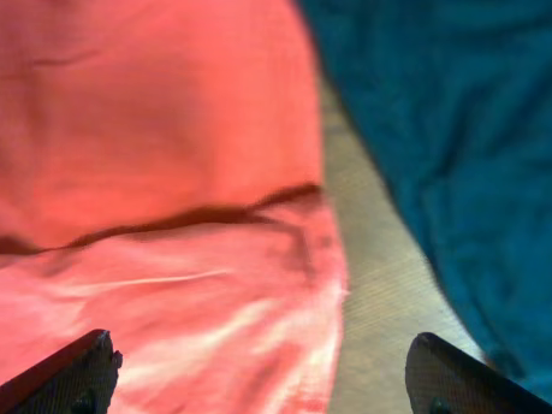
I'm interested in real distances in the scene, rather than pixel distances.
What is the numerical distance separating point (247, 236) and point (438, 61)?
121 mm

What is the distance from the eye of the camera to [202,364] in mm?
228

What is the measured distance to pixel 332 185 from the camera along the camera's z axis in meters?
0.196

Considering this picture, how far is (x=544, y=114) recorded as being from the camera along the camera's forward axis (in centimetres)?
16.3

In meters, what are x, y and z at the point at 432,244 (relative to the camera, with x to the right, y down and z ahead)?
(0.075, 0.018, 0.191)

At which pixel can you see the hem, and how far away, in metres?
(325, 293), 0.208 metres

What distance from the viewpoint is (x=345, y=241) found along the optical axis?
201 millimetres

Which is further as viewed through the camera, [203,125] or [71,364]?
[203,125]

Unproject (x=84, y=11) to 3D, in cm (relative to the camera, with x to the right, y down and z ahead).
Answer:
(-9.8, -10.1, 19.6)

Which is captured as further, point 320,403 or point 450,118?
point 320,403

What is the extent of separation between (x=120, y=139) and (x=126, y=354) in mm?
130

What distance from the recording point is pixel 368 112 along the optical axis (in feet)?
0.590

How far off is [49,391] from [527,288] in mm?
188

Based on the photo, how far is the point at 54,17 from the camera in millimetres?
199

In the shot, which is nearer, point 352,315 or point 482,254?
point 482,254

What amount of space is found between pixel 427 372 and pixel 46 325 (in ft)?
0.782

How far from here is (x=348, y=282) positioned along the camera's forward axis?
20.5 centimetres

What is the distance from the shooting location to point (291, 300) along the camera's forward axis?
8.33 inches
